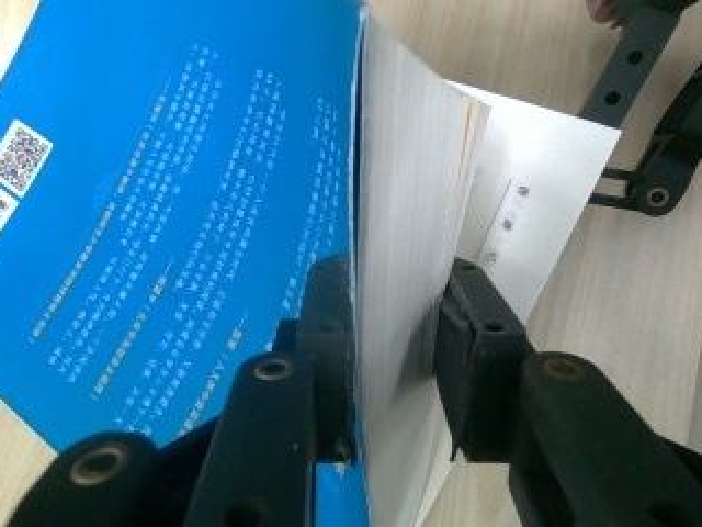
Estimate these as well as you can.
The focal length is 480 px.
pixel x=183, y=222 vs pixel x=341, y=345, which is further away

pixel x=183, y=222

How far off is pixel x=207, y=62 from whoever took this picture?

I'd estimate 21.4 centimeters.

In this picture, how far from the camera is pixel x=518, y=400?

Roughly 7.5 centimeters.

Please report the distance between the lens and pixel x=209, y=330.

Approximately 20.6 centimeters.

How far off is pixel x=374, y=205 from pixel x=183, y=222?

About 15.6 centimeters, straight-line.

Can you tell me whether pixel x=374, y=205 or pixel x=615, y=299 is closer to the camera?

That's pixel x=374, y=205.

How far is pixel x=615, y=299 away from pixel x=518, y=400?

Somewhere around 16.0 centimeters.

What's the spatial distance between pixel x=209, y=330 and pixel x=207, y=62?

About 12.0 centimeters apart.

